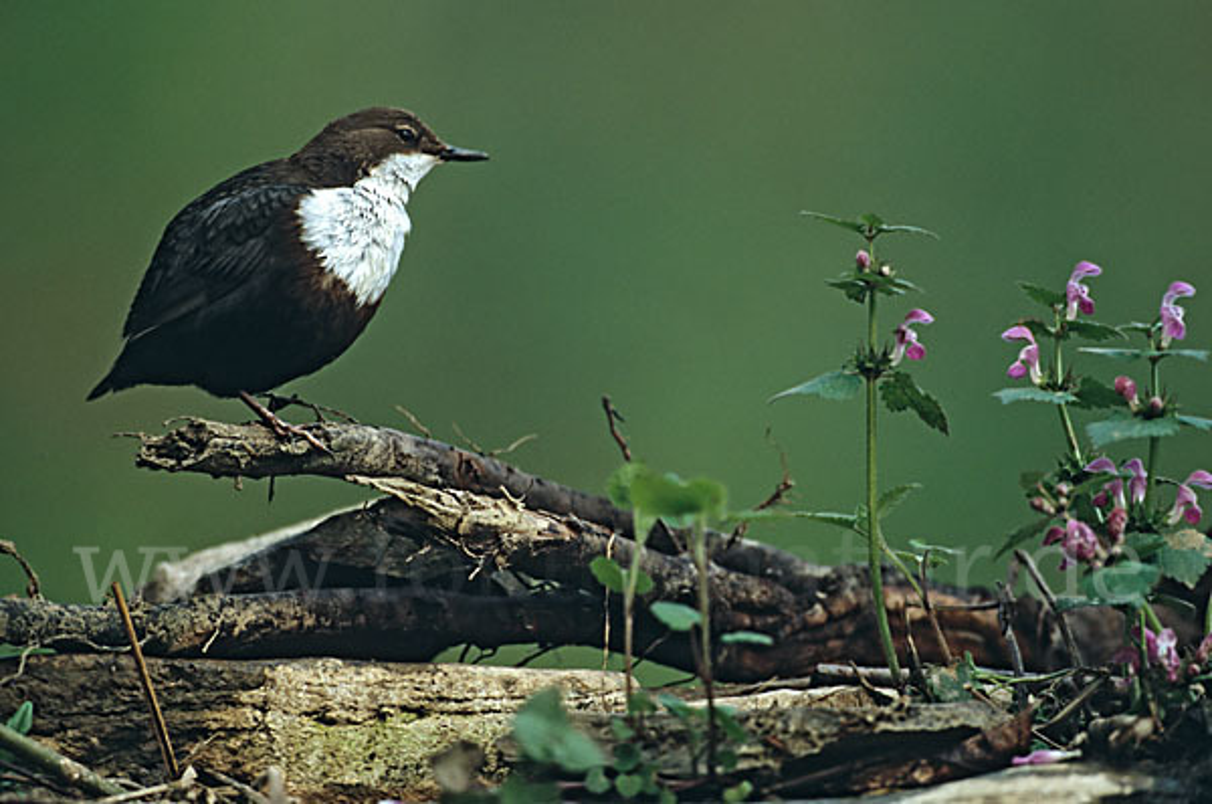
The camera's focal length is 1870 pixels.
What would the twig at (146,685) measure tip to tip in centimeters? Format: JSON
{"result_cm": 6.8}
What would the plant stem at (873,504) measure tip to tip in centimeters? Format: JSON
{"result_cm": 14.5}
How wide does the hand have to open to take the white-throated dipper in centimeters? Format: JSON
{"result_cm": 8.5}
Judging by the image, how wide do you think the twig at (146,685) is in centimeters? Format: JSON
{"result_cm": 0.3}
The white-throated dipper — depth in centimeters? Format: JSON
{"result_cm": 76.5}
What is the depth value of the twig at (146,685) in centimeters? Format: JSON
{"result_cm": 61.3}
